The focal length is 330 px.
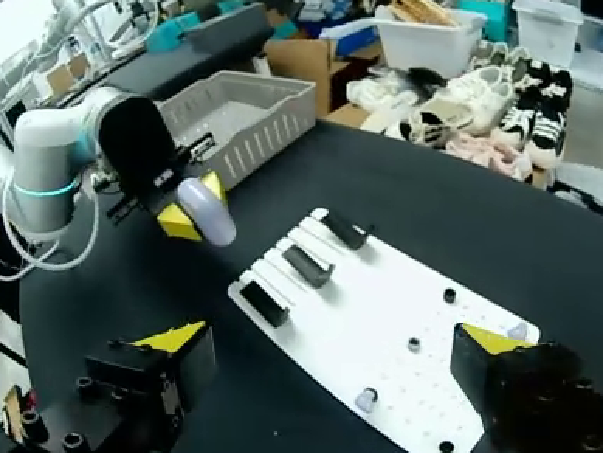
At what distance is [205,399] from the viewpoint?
0.963 ft

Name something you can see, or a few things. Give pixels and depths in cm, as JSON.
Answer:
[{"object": "basket", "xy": [237, 115], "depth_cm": 69.9}, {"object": "board", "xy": [366, 312], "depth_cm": 30.6}, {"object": "case", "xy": [205, 211], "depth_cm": 22.4}]

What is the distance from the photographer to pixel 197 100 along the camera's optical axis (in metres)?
0.719

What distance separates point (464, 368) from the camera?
89mm

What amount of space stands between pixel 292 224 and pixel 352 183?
103 millimetres

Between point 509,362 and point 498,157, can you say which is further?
point 498,157

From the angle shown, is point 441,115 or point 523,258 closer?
point 523,258

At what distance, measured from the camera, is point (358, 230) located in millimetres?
373

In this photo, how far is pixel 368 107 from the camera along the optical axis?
1.004m

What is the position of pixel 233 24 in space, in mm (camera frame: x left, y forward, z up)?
(327, 1239, 893)

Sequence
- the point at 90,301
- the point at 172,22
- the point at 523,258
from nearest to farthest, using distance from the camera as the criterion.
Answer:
1. the point at 523,258
2. the point at 90,301
3. the point at 172,22

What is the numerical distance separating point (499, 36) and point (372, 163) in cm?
115.5

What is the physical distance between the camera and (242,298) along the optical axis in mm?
357

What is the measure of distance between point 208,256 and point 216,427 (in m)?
0.222

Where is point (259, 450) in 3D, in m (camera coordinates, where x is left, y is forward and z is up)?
(0.043, 0.248, -0.206)

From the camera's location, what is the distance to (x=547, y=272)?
0.276m

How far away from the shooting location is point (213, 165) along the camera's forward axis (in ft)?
1.516

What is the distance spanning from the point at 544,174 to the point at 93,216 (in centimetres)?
107.8
